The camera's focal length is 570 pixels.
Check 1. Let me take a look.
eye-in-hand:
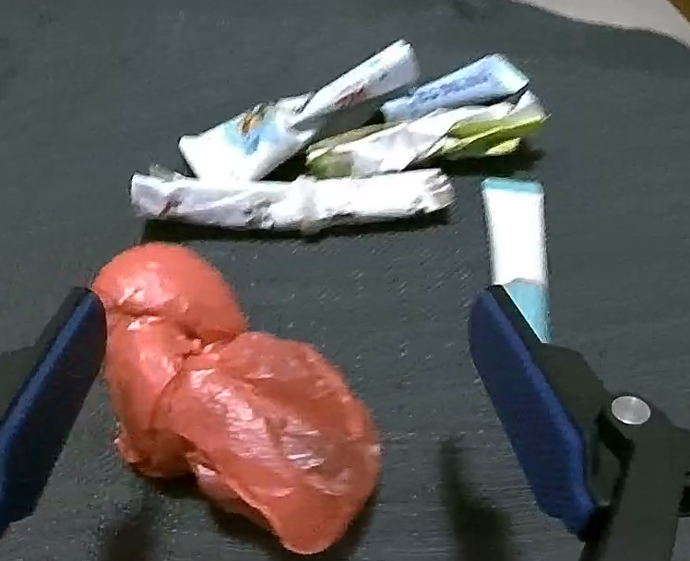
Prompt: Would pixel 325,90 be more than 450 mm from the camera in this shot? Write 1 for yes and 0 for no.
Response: 0

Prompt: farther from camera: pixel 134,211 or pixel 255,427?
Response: Pixel 134,211 is the farther one.

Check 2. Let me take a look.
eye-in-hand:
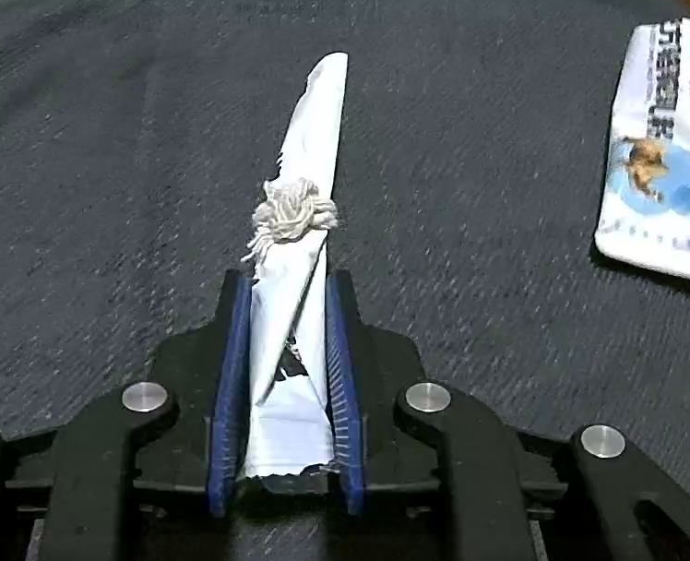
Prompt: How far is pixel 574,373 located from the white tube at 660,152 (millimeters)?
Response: That's roughly 75 mm.

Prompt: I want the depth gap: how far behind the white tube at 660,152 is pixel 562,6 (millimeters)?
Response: 67 mm.

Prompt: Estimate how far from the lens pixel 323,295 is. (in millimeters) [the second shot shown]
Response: 121 mm from the camera.

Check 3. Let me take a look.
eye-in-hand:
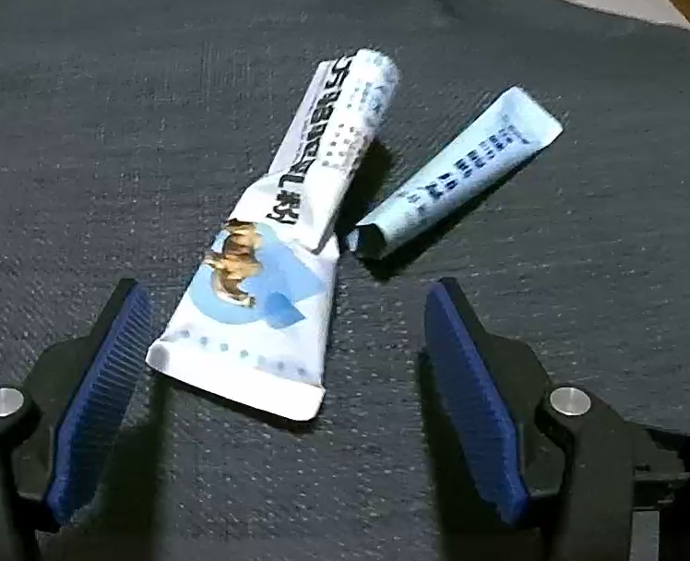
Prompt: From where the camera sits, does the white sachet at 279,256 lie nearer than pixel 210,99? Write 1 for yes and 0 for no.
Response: 1

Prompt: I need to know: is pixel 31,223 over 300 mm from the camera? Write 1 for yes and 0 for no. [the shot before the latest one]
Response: 0

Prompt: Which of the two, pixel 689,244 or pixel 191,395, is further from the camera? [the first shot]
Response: That's pixel 689,244.

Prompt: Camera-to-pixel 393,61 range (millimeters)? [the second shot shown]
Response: 191 mm or so.

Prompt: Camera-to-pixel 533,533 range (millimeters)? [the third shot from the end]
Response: Pixel 533,533 sits about 143 mm away.

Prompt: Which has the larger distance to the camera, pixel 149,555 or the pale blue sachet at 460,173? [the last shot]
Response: That's the pale blue sachet at 460,173.

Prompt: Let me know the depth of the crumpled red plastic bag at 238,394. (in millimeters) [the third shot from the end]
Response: About 125 mm from the camera.

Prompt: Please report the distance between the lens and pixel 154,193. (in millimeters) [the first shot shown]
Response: Around 184 mm.

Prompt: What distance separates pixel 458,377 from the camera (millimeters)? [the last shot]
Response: Roughly 101 mm.

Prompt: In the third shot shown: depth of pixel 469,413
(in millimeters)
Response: Approximately 94 mm.

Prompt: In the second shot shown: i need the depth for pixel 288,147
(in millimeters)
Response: Pixel 288,147 sits about 145 mm away.

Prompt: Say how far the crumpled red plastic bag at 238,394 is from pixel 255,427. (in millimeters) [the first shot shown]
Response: Estimated: 9 mm.

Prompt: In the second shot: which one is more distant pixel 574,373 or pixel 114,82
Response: Pixel 114,82 is further away.

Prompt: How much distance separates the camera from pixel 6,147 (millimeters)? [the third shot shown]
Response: 168 mm.

